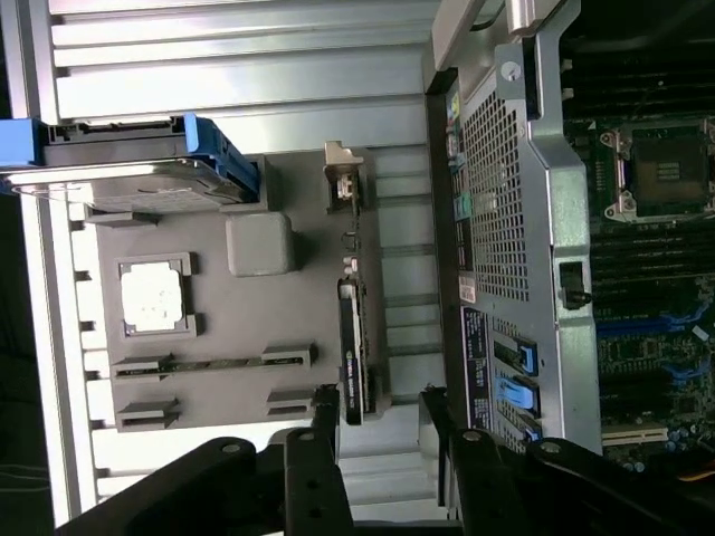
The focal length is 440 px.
> Give the 3D distance separating the surface at (x=651, y=334) and the gpu @ (x=352, y=362).
24.0 centimeters.
> How far back from the lens is the gpu @ (x=352, y=362)?
27.2 centimeters.
> Find the real distance, not the image one, between the surface at (x=522, y=29) and the surface at (x=50, y=393).
40.9 centimeters.
> Range to the surface at (x=522, y=29)?
18.9 centimeters.
> What is the Euclidean distance between the surface at (x=409, y=242) and the surface at (x=294, y=288)?
9.7 centimeters.
> Roughly how far is the surface at (x=610, y=220) from the surface at (x=632, y=25) in the actual scene?
13.4 centimeters.
